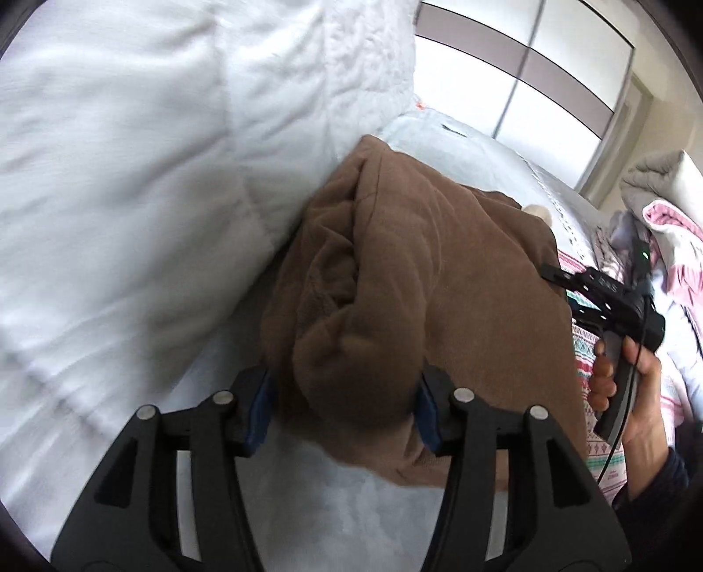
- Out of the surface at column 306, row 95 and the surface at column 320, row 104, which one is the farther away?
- the surface at column 320, row 104
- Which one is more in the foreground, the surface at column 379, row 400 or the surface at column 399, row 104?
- the surface at column 379, row 400
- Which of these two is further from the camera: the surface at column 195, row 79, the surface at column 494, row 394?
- the surface at column 494, row 394
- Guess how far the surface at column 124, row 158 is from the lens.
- 0.069m
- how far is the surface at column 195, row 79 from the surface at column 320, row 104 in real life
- 0.156m
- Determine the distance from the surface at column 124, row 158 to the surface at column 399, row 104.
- 0.854m
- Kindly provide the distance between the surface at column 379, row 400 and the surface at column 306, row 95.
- 0.221m
